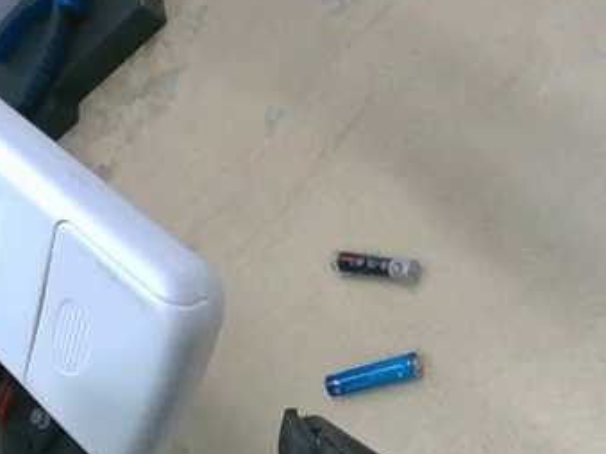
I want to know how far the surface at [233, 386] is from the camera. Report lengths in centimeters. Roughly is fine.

39 centimeters

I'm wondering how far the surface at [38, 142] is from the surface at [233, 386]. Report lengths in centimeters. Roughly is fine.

26 centimeters

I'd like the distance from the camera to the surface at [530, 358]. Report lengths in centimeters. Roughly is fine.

31 centimeters

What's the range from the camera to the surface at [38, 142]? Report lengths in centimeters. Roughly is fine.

15 centimeters

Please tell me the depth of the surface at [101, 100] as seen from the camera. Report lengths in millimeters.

564 millimeters

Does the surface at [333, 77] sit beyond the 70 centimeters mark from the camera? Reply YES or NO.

NO

